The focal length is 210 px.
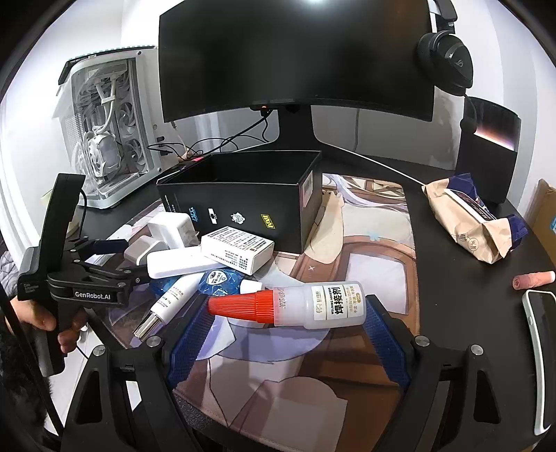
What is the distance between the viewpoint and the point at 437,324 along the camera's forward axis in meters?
0.130

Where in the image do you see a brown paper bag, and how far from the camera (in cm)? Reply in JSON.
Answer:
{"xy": [469, 223], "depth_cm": 19.5}

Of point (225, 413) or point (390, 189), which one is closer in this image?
point (225, 413)

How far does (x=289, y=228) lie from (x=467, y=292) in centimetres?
18.8

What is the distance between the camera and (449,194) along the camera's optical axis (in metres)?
0.229

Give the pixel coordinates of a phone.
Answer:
(539, 348)

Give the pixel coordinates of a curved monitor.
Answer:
[295, 56]

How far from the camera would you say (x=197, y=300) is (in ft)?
0.333

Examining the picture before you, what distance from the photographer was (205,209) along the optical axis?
0.212 m

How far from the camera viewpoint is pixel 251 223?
0.667 ft

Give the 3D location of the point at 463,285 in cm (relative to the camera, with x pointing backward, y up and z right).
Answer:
(-15.4, -4.3, 17.4)

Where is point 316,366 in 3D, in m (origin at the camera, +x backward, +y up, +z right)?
(-0.120, -0.080, 0.019)

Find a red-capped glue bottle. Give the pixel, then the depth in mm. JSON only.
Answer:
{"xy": [313, 304], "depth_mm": 102}

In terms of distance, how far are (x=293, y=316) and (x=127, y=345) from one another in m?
0.152

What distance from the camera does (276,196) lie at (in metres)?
0.177

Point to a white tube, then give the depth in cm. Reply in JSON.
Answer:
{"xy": [170, 303], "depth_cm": 14.6}

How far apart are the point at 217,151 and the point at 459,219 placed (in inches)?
26.73

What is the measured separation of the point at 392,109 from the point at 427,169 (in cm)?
21.7

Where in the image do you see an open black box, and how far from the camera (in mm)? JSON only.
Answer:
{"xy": [243, 195], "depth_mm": 186}

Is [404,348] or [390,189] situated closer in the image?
[404,348]

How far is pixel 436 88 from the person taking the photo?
32.6 centimetres

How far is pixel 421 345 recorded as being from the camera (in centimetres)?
6.2

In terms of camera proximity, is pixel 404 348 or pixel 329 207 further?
pixel 329 207
